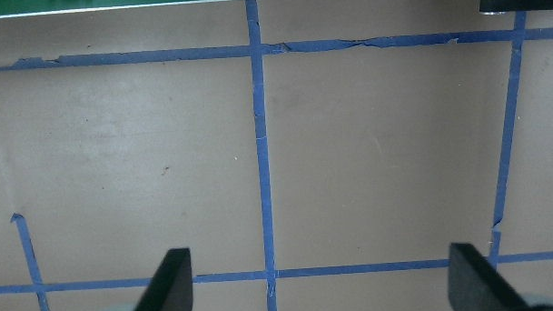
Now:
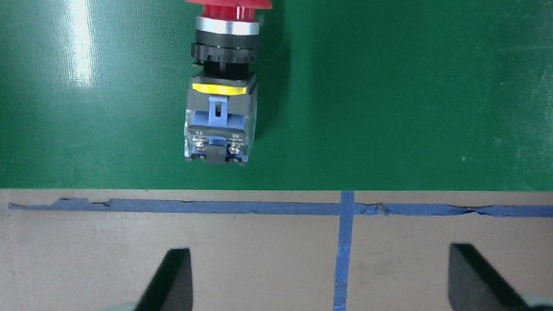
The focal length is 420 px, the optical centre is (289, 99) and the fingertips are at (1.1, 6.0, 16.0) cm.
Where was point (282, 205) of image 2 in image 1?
[202, 51]
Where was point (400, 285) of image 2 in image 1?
[309, 115]
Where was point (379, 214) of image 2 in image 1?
[283, 52]
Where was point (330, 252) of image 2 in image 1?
[247, 89]
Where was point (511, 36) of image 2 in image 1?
out of view
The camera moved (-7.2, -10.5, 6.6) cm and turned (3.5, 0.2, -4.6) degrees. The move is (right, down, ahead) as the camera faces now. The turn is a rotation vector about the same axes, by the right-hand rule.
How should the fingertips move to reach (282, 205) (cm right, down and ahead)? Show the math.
Same point in image 1: (202, 51)
Lens distortion: small
Corrected for the turn = (202, 51) rotated by (-3.5, -0.2, 4.6) degrees = (204, 70)
Parallax in y = 70 - 205 = -135 px
Pixels from centre = 70 - 99 = -29 px
Depth = (focal length · move down - pixels from centre · move ahead) / parallax = (420 · (-10.5) - (-29) · 6.6) / (-135) = (-4410 - (-191.4)) / (-135) = -4218.6 / (-135) = 31.2 cm
Right of the camera = (x - centre x) · depth / focal length = (282 - 289) · 31.2 / 420 = -0.5 cm
Down from the camera = (y - centre y) · depth / focal length = (205 - 99) · 31.2 / 420 = 7.9 cm
From the fingertips = (right, down, depth) - fingertips = (-0.5, 7.9, 31.2) - (1.1, 6.0, 16.0) = (-1.6, 1.9, 15.2) cm
Is that point where the fingertips would close? no
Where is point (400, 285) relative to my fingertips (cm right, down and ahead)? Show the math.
Same point in image 1: (309, 115)
Lens distortion: small
Corrected for the turn = (309, 115) rotated by (-3.5, -0.2, 4.6) degrees = (305, 142)
Parallax in y = 142 - 285 = -143 px
Pixels from centre = 142 - 99 = 43 px
Depth = (focal length · move down - pixels from centre · move ahead) / parallax = (420 · (-10.5) - 43 · 6.6) / (-143) = (-4410 - 283.8) / (-143) = -4693.8 / (-143) = 32.8 cm
Right of the camera = (x - centre x) · depth / focal length = (400 - 289) · 32.8 / 420 = 8.7 cm
Down from the camera = (y - centre y) · depth / focal length = (285 - 99) · 32.8 / 420 = 14.5 cm
From the fingertips = (right, down, depth) - fingertips = (8.7, 14.5, 32.8) - (1.1, 6.0, 16.0) = (7.6, 8.5, 16.8) cm
Is that point where the fingertips would close? no
